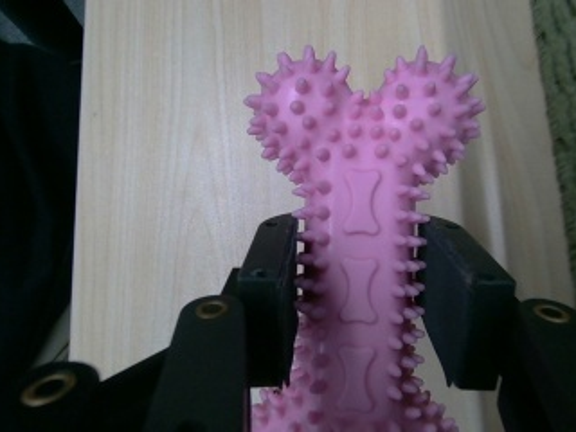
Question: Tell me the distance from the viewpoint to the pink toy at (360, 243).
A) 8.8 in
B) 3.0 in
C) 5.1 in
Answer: B

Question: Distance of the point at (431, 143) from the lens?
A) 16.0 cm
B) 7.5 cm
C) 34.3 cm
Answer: B

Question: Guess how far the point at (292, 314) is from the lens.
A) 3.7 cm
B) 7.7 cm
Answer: B

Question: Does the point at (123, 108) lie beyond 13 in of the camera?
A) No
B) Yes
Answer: A

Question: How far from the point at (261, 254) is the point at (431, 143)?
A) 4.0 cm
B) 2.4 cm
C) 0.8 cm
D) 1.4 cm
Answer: A

